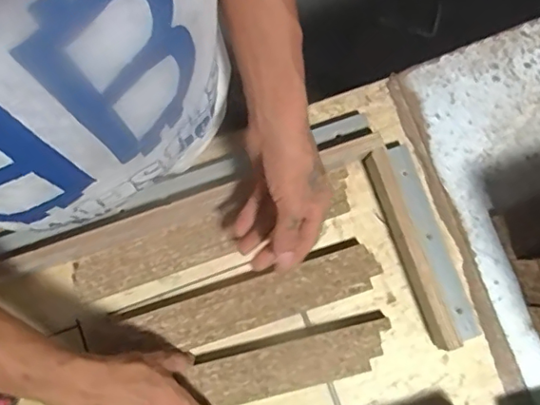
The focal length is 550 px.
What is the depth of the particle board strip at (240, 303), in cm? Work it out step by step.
Endpoints: (152, 329), (373, 256)
Actual size ≈ 25.2 cm
Size in the image = sqrt((373 - 152)^2 + (329 - 256)^2) = 233 px
Distance = focal length * actual size / size in the image = 550 * 25.2 / 233 = 59.5 cm
